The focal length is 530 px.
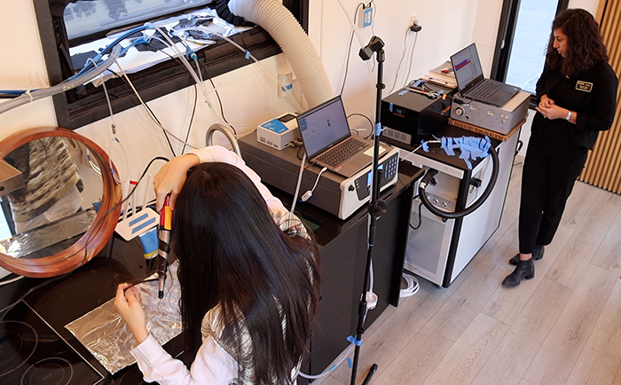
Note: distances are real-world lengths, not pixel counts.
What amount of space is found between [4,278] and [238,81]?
1.12 metres

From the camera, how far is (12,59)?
4.79ft

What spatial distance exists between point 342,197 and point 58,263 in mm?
951

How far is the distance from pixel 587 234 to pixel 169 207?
110 inches

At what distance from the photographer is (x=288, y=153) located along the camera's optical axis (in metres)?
2.01

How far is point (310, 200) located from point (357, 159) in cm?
24

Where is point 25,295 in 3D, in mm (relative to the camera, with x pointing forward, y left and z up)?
(1603, 863, -313)

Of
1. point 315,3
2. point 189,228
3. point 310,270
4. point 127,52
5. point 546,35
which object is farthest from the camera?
point 546,35

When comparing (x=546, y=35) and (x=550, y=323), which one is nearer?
(x=550, y=323)

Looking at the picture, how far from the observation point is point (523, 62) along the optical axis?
13.8 ft

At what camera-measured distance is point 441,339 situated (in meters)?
2.56

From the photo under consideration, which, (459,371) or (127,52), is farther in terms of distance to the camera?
(459,371)

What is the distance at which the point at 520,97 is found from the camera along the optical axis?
106 inches

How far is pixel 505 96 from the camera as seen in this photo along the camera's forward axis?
8.73 feet

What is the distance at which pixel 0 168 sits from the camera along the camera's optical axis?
1418 mm

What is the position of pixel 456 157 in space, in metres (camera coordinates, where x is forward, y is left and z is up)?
(2.46, -0.68, 0.16)

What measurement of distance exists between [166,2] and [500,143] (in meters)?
1.72

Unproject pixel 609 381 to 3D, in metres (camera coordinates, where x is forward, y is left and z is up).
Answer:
(2.36, -1.33, -0.84)

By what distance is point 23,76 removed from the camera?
1498 millimetres

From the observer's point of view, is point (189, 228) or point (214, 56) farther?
point (214, 56)

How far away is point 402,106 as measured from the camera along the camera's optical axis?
246cm

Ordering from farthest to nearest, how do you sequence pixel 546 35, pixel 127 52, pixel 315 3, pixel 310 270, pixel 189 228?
pixel 546 35 → pixel 315 3 → pixel 127 52 → pixel 310 270 → pixel 189 228

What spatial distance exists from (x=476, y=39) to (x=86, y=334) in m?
3.37
